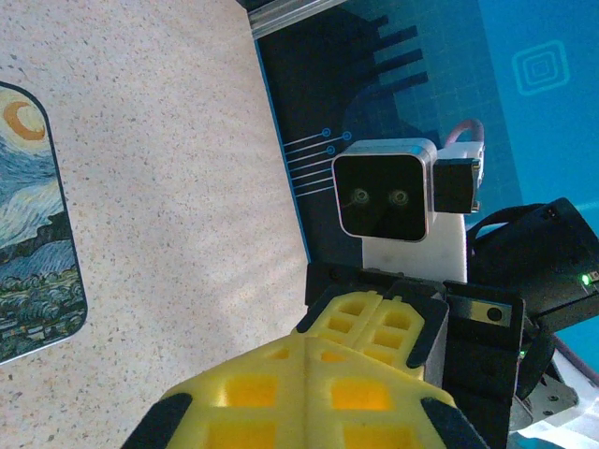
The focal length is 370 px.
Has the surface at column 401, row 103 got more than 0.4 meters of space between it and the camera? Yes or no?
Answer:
yes
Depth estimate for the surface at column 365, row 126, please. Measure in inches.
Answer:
Looks like 28.1 inches.
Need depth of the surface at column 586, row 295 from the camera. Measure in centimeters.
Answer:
The depth is 20.1 centimeters.
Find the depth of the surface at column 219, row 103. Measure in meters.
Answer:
Depth: 0.531 meters.
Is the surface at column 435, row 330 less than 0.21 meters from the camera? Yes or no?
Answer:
yes
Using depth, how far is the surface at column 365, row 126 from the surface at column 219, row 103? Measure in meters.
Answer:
Looks like 0.308 meters.
